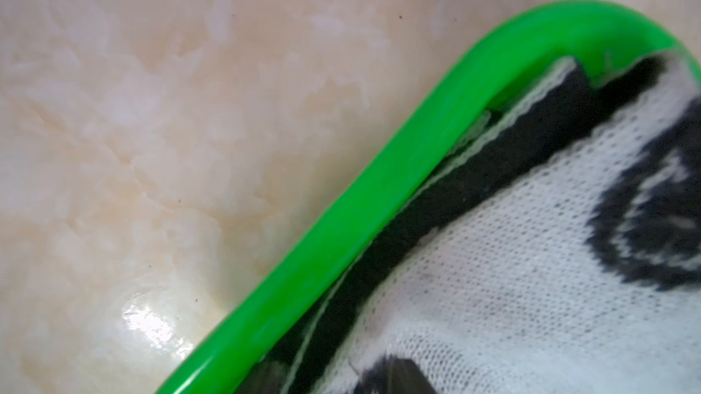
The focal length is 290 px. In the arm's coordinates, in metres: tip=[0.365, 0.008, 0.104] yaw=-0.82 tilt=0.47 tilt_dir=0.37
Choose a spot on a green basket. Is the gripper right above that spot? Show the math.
Green basket: pixel (236, 342)
Where the gripper would land: (302, 292)
Gap right in the picture ≈ -0.029 m
Gap up in the picture ≈ 0.011 m, after correcting for the viewing angle (in raw pixels, the point is below the landing spot)
Picture right, in the arm's axes = (cos(yaw), sin(yaw)) = (cos(-0.82), sin(-0.82)) = (0.682, -0.731)
Picture up, in the arm's axes = (-sin(yaw), cos(yaw)) = (0.731, 0.682)
Move = gap right × picture right + gap up × picture up = -0.029 × (0.682, -0.731) + 0.011 × (0.731, 0.682) = (-0.012, 0.029) m
Goal = tip + move = (0.365, 0.008) + (-0.012, 0.029) = (0.353, 0.037) m
Length of the move = √((-0.012)² + 0.029²) = 0.031 m
Lined up (within 0.02 m)? 0.031 ≥ 0.02, so no
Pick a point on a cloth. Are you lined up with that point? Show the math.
Cloth: pixel (548, 274)
Where the gripper would land: (302, 292)
Gap right in the picture ≈ 0.081 m
Gap up in the picture ≈ 0.028 m
Picture right, in the arm's axes = (cos(yaw), sin(yaw)) = (cos(-0.82), sin(-0.82)) = (0.682, -0.731)
Picture up, in the arm's axes = (-sin(yaw), cos(yaw)) = (0.731, 0.682)
Move = gap right × picture right + gap up × picture up = 0.081 × (0.682, -0.731) + 0.028 × (0.731, 0.682) = (0.076, -0.040) m
Goal = tip + move = (0.365, 0.008) + (0.076, -0.040) = (0.441, -0.032) m
Length of the move = √(0.076² + (-0.040)²) = 0.086 m
Lined up (within 0.02 m)? 0.086 ≥ 0.02, so no
